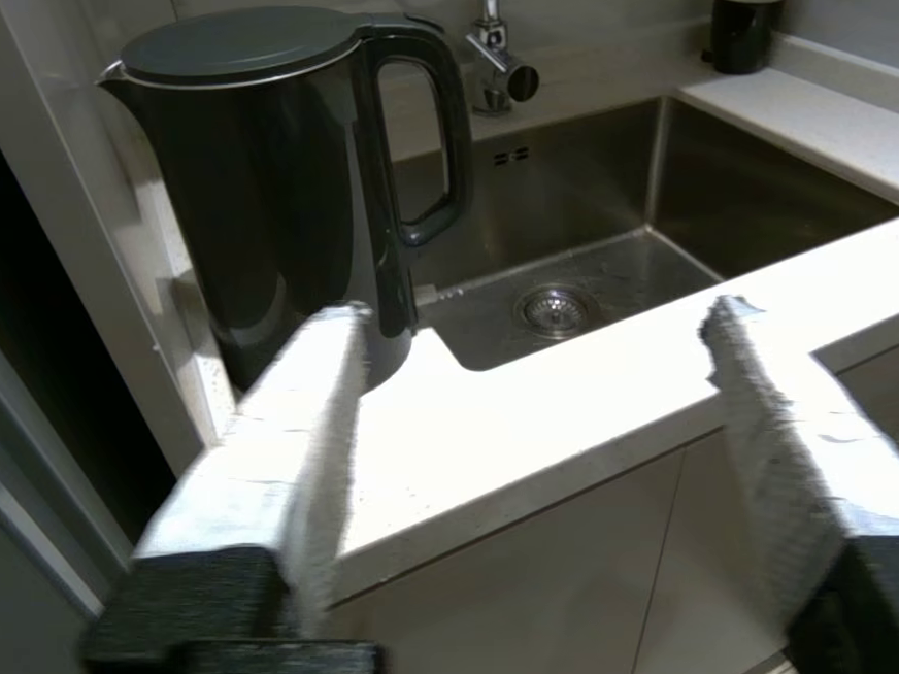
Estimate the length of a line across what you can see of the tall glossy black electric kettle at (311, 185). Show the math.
Physical span ≈ 18.9 cm
Endpoints: (186, 242), (467, 116)
Apparent span = √((467 - 186)² + (242 - 116)²) = 308 px
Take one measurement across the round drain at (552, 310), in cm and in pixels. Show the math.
Physical span ≈ 9.8 cm
Endpoints: (517, 306), (588, 316)
Apparent span = √((588 - 517)² + (316 - 306)²) = 72 px
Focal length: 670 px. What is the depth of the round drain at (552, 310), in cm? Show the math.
Distance from the camera = focal length · physical span / apparent span = 670 · 9.8 / 72 = 91.2 cm
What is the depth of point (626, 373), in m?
0.477
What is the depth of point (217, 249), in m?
0.383
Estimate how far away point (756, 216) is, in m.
0.844
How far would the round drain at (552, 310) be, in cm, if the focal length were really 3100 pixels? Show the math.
Distance from the camera = focal length · physical span / apparent span = 3100 · 9.8 / 72 = 421.9 cm
